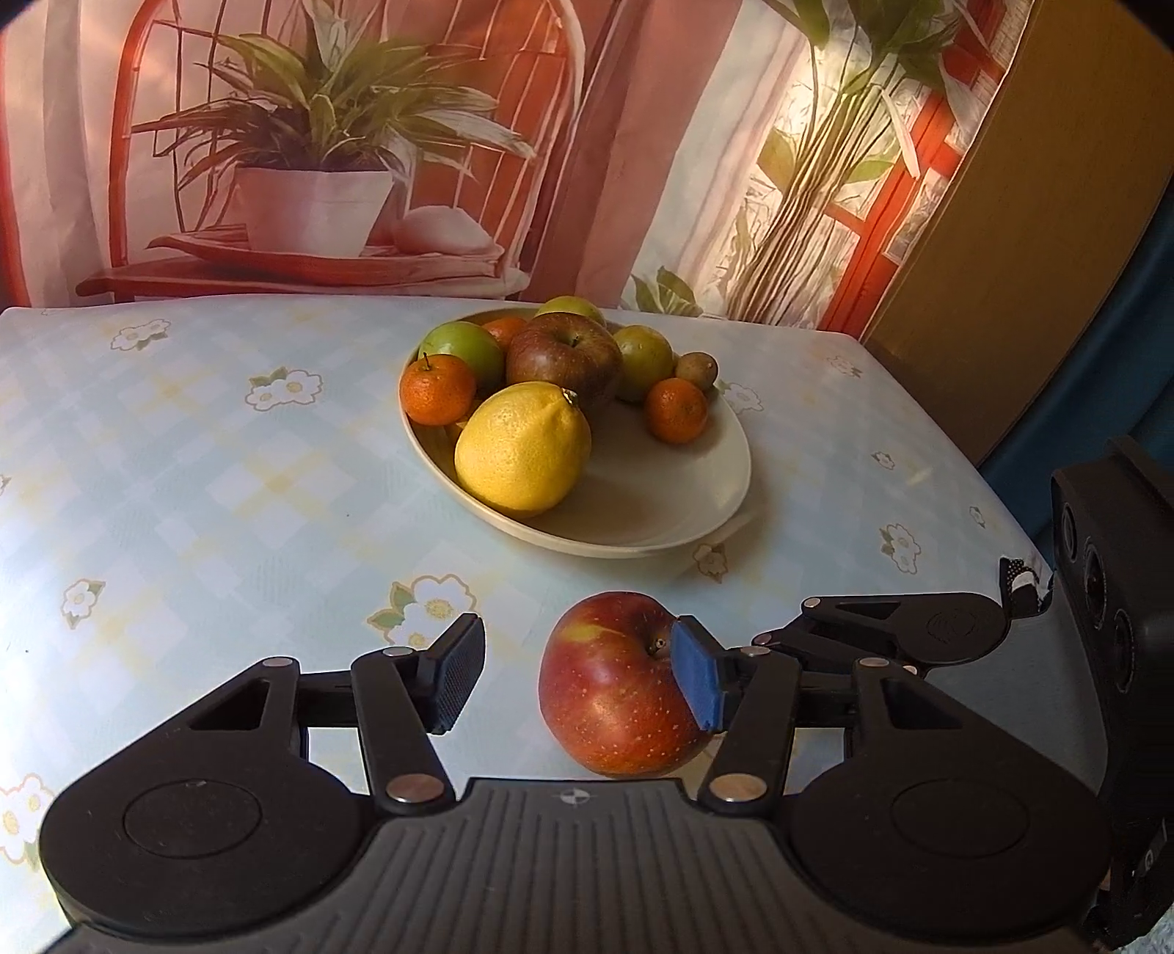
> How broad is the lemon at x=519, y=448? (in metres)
Somewhere near 0.052 metres.
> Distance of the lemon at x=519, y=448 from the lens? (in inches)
The depth is 8.4 inches.
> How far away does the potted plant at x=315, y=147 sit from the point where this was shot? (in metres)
Looks like 0.342 metres.
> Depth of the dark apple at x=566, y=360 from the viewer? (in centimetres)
Roughly 25.6 centimetres from the viewpoint.
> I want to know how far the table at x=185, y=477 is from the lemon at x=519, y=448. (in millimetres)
It's about 169 millimetres.
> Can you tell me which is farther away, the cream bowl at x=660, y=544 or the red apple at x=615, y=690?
The cream bowl is further.
